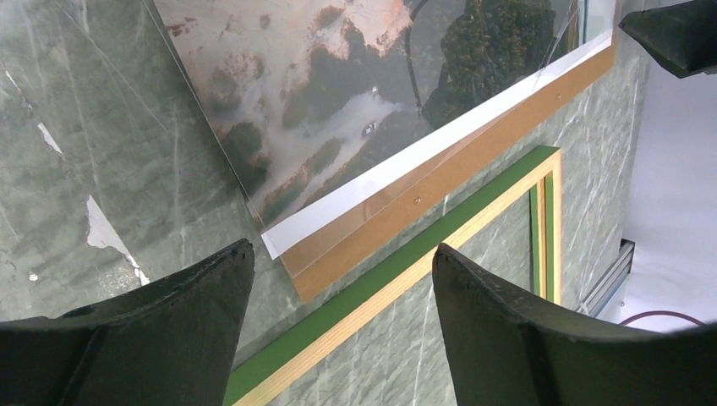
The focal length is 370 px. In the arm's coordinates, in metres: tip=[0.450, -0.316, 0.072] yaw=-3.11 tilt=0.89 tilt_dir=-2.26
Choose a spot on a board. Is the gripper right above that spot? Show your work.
Board: at (440, 181)
Spot straight below the gripper: (283, 218)
Gap right in the image ≈ 0.121 m
Gap up in the image ≈ 0.005 m
Image right, in the arm's axes = (cos(yaw), sin(yaw)) = (cos(-3.11), sin(-3.11)) = (-1.000, -0.032)
Image up, in the arm's axes = (-sin(yaw), cos(yaw)) = (0.032, -1.000)
Move = gap right × image right + gap up × image up = 0.121 × (-1.000, -0.032) + 0.005 × (0.032, -1.000) = (-0.121, -0.009) m
Goal = tip + move = (0.450, -0.316) + (-0.121, -0.009) = (0.329, -0.325) m
Length of the move = √((-0.121)² + (-0.009)²) = 0.121 m
Lined up (within 0.02 m)? 0.121 ≥ 0.02, so no
